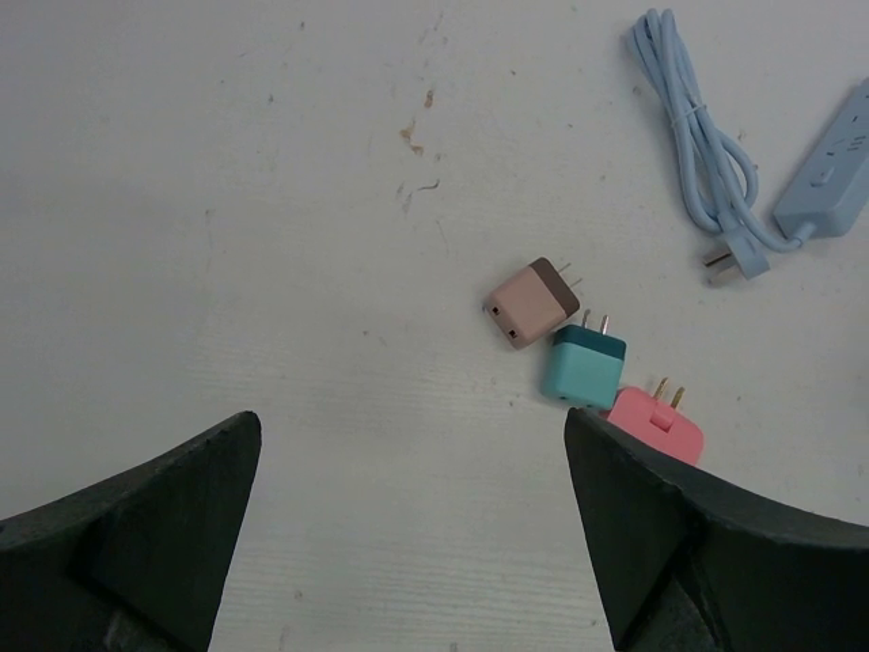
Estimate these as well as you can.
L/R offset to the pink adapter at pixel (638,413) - Right: 0.13 metres
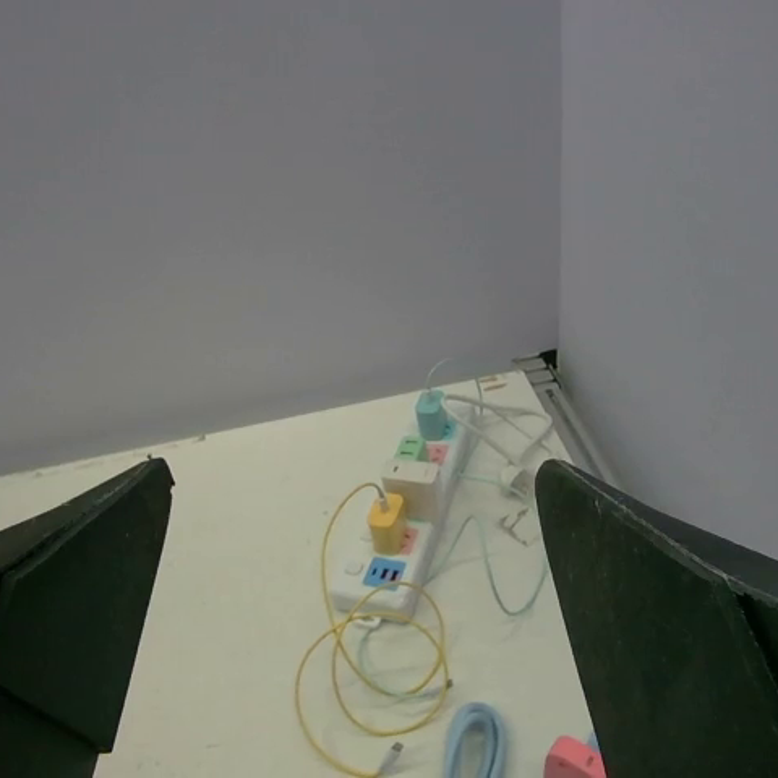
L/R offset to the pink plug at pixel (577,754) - Right: 0.14 metres
